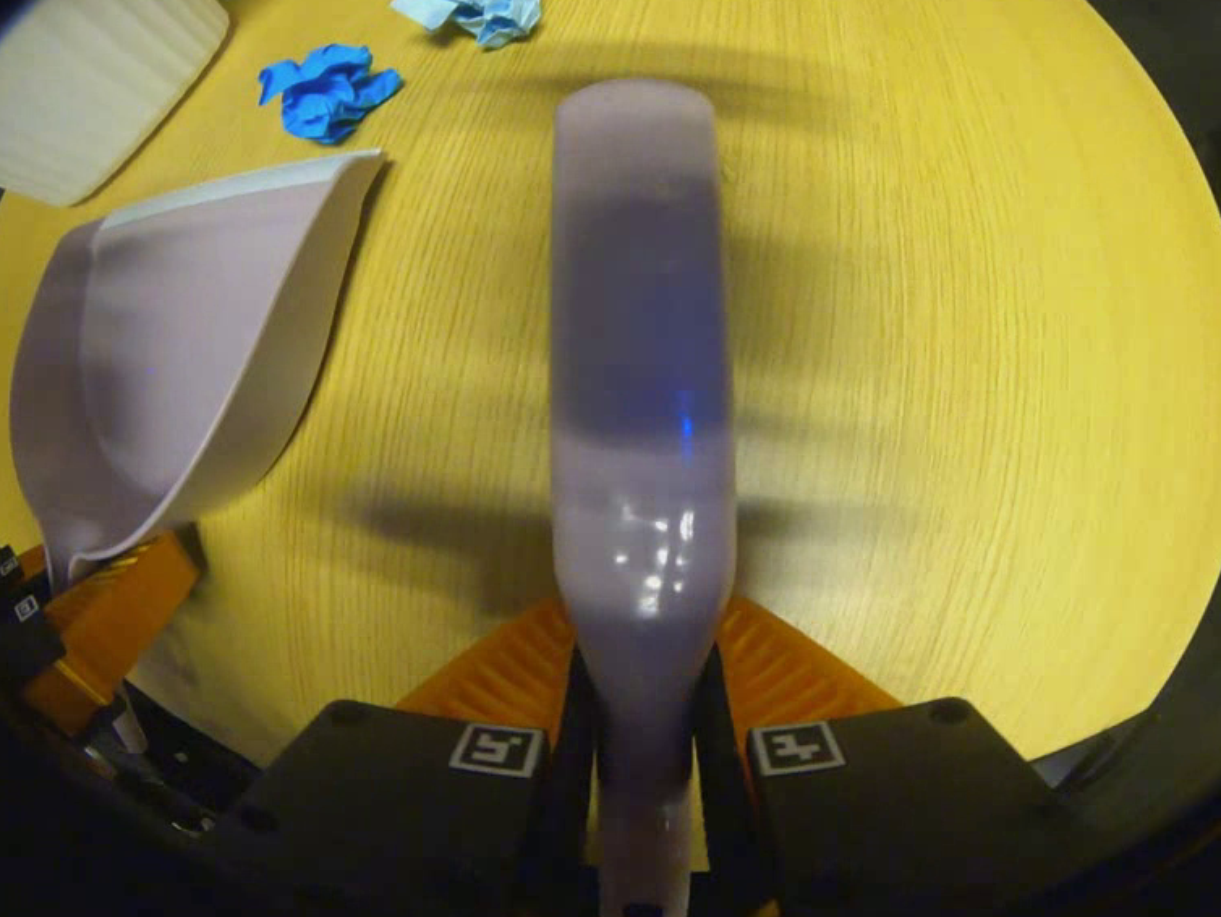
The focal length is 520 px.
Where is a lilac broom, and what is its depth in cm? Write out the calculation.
Pixel: (638, 345)
Edge pixels: (552, 517), (733, 511)
Size in the image = sqrt((733 - 552)^2 + (517 - 511)^2) = 181 px
True size: about 3.5 cm
Distance = focal length * true size / size in the image = 520 * 3.5 / 181 = 10.1 cm
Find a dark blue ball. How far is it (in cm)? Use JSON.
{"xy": [326, 91], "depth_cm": 12.9}
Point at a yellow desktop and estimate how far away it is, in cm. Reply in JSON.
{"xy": [970, 282], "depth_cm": 13.9}
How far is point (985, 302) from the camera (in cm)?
13.8
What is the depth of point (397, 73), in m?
0.15
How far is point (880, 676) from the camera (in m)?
0.13
